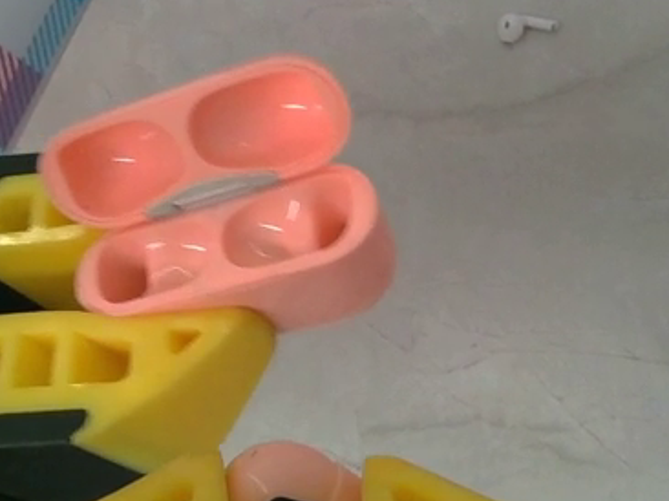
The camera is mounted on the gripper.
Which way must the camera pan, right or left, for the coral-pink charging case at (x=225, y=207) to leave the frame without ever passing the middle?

Right.

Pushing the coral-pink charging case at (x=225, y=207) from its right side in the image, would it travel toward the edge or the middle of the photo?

The edge.

